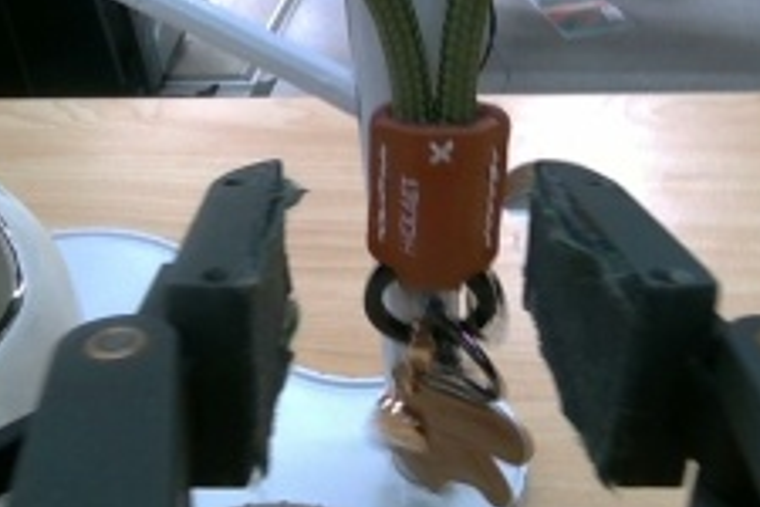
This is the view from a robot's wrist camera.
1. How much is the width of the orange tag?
24 mm
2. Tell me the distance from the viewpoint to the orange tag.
125 mm
